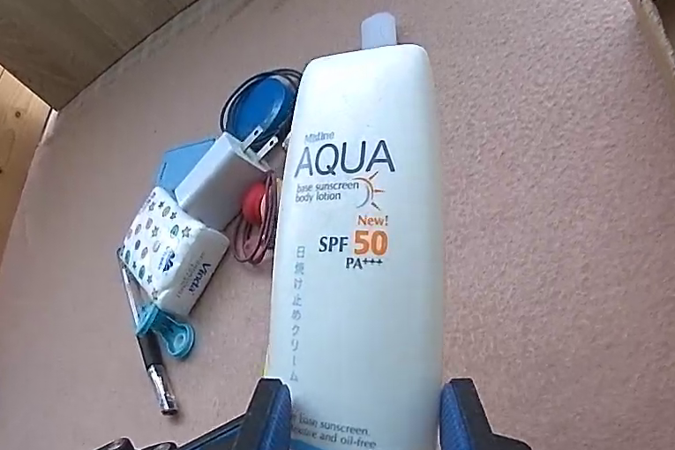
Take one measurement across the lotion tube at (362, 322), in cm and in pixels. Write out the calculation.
True span: about 3.7 cm
Edge pixels: (271, 320), (441, 324)
Span in pixels = sqrt((441 - 271)^2 + (324 - 320)^2) = 170 px
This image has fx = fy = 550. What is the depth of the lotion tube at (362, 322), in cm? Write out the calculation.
Distance = focal length * true span / span in pixels = 550 * 3.7 / 170 = 12.0 cm
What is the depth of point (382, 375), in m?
0.111
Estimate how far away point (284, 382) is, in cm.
11.6
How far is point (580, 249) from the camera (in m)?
0.193
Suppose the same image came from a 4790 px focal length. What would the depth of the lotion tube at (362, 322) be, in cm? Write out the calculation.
Distance = focal length * true span / span in pixels = 4790 * 3.7 / 170 = 104.3 cm
